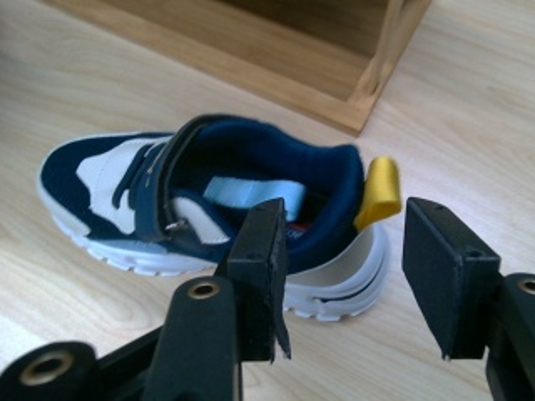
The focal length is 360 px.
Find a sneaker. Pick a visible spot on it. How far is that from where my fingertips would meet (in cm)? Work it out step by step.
Where the fingertips would meet: at (344, 221), depth ~ 11.2 cm
Sneaker: at (149, 194), depth ~ 15.8 cm
Forward = object depth - fingertip depth = 15.8 - 11.2 = 4.6 cm
Right of the fingertips ~ -8.1 cm
Down from the fingertips ~ -0.9 cm
Total distance = sqrt(forward**2 + right**2 + down**2) = sqrt(4.6**2 + (-8.1)**2 + (-0.9)**2) = 9.4 cm
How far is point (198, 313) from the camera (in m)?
0.062
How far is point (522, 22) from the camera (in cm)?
35.4
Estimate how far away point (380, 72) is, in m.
0.285
